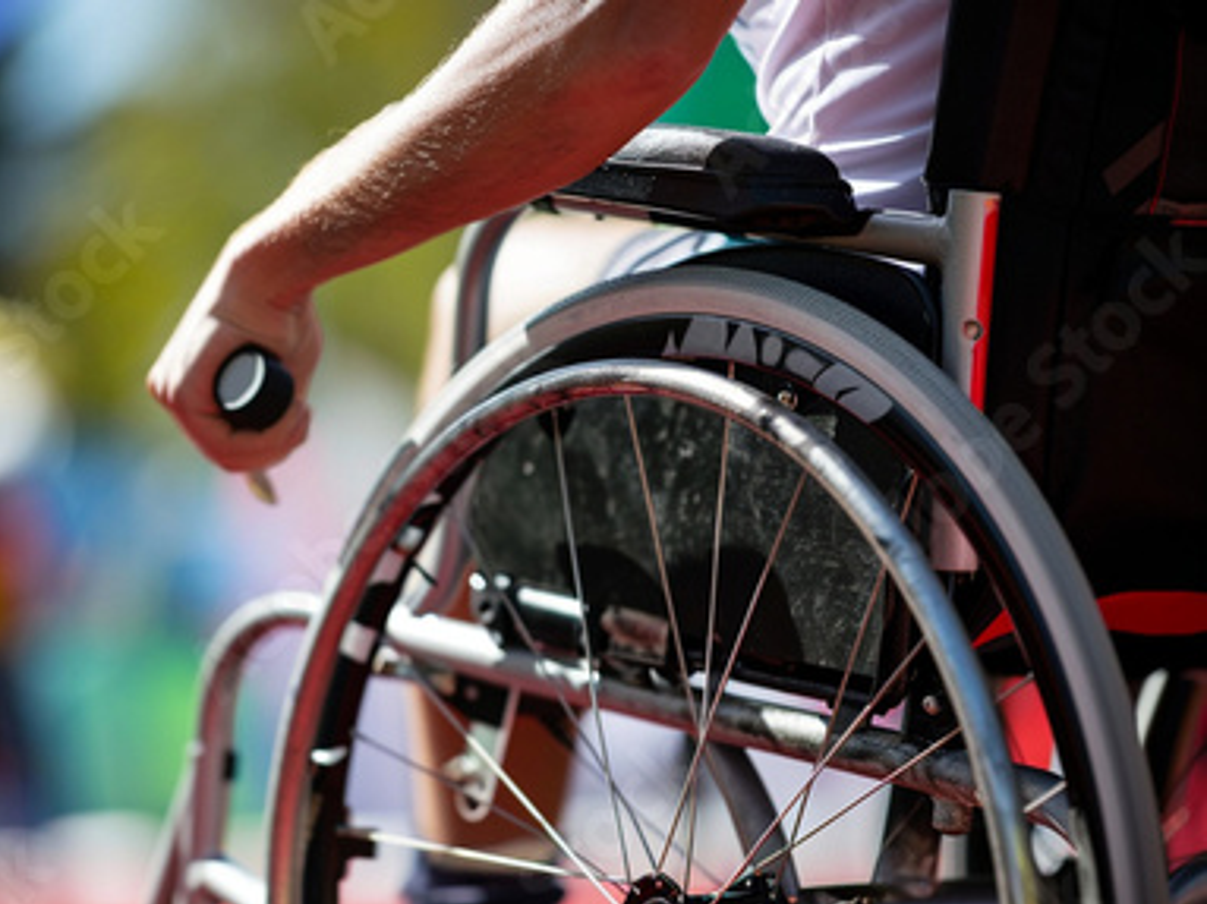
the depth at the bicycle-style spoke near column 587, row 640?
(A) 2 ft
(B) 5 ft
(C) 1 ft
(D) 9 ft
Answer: (B)
